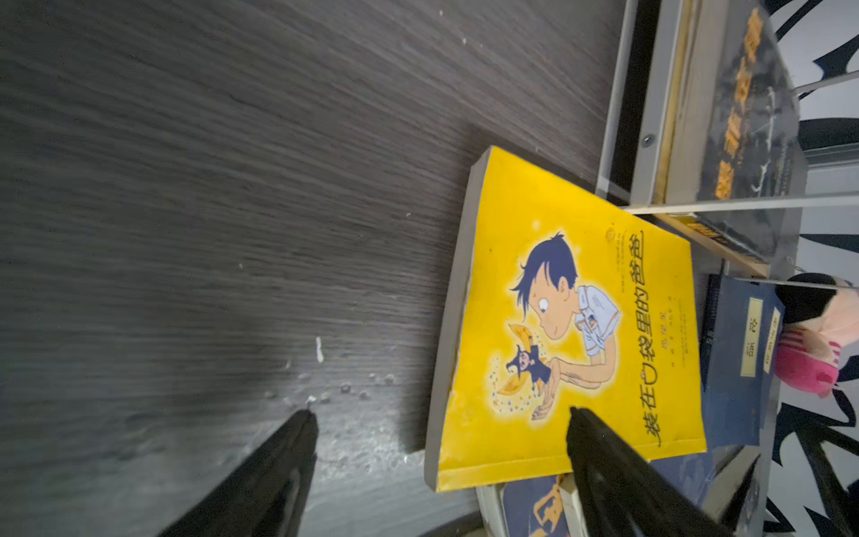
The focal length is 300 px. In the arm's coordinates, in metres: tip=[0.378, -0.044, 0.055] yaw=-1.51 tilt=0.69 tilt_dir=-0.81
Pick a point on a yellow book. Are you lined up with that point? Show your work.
Yellow book: pixel (558, 326)
Where the gripper would land, going straight down: (381, 377)
Gap right in the picture ≈ 0.099 m
Gap up in the picture ≈ 0.010 m
Picture right, in the arm's axes = (cos(yaw), sin(yaw)) = (cos(-1.51), sin(-1.51)) = (0.061, -0.998)
Picture up, in the arm's axes = (-sin(yaw), cos(yaw)) = (0.998, 0.061)
Move = gap right * picture right + gap up * picture up = 0.099 * (0.061, -0.998) + 0.010 * (0.998, 0.061) = (0.016, -0.098) m
Goal = tip + move = (0.378, -0.044) + (0.016, -0.098) = (0.394, -0.142) m
Length of the move = sqrt(0.016^2 + (-0.098)^2) = 0.099 m
Lined up (within 0.02 m)? 0.099 >= 0.02, so no
